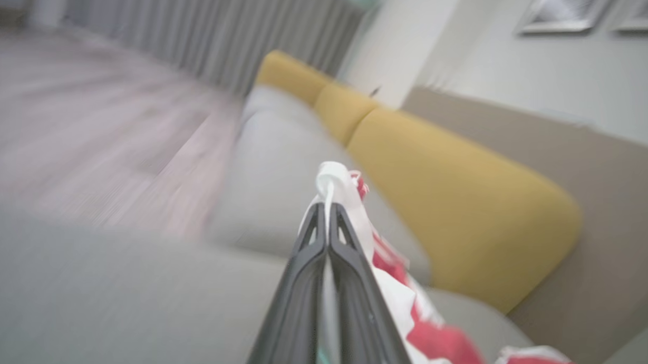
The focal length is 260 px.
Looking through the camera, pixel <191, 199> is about 1.03m away.
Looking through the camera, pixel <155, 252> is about 0.30m away.
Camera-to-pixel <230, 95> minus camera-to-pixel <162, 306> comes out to 2.79m.
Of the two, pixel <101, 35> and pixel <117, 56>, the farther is pixel <101, 35>.
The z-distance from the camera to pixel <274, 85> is 2.56m.
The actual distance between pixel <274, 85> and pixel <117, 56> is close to 1.47m.
